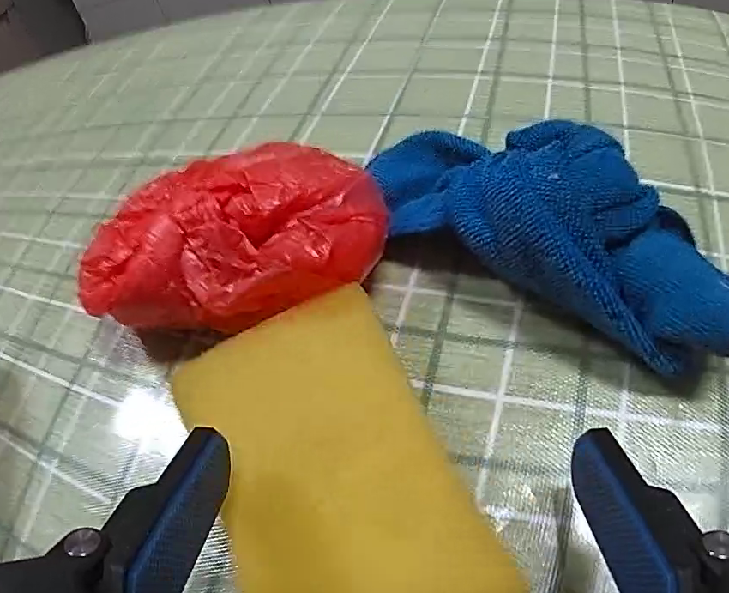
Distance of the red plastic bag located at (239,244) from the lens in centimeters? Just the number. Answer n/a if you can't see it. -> 15.2
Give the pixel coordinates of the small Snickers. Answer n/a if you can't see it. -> n/a
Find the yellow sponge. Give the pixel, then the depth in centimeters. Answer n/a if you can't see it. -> (342,493), 11.8 cm
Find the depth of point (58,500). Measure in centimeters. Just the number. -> 15.6
